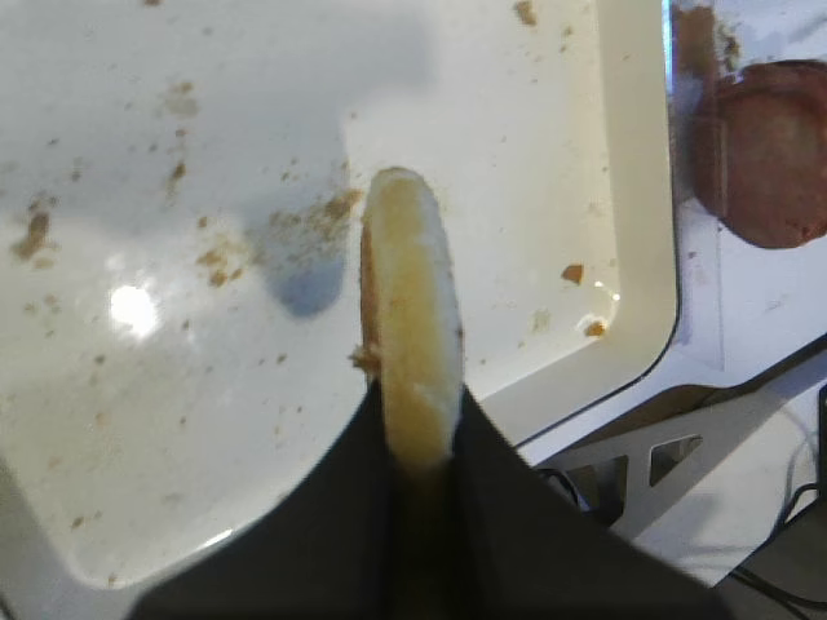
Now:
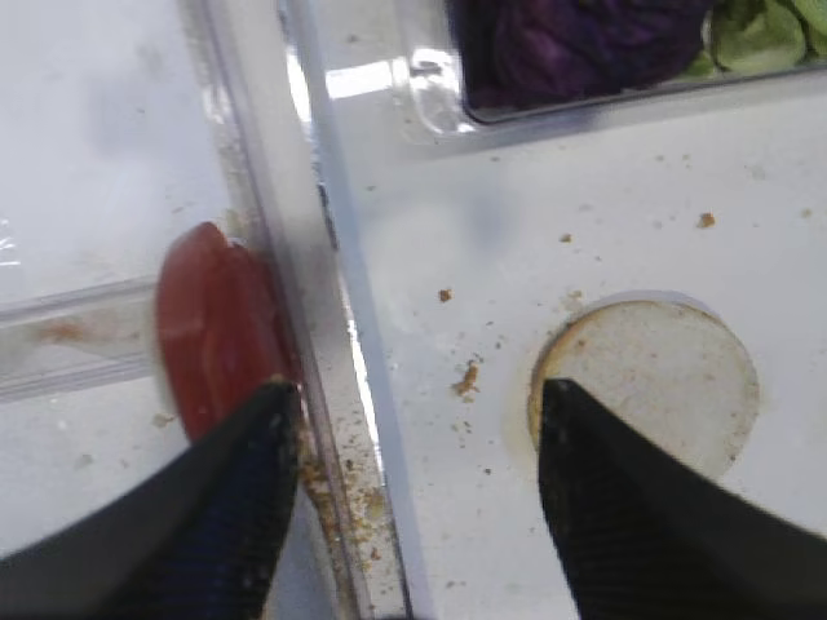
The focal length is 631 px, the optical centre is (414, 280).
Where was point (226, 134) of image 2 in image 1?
out of view
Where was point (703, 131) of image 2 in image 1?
out of view
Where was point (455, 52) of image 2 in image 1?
out of view
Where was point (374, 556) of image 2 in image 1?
out of view
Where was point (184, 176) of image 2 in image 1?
out of view
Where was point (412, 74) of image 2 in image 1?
out of view
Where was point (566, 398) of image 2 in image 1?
on the gripper
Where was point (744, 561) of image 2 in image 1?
on the gripper
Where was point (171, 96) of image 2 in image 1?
out of view
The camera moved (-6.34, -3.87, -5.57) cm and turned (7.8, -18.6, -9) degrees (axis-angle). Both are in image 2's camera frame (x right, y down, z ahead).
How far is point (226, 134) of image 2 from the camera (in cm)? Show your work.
In image 1: out of view, so can't triangulate
Depth by eye ≈ 23.3 cm
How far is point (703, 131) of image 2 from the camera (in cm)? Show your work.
In image 1: out of view, so can't triangulate
Depth by eye ≈ 24.9 cm
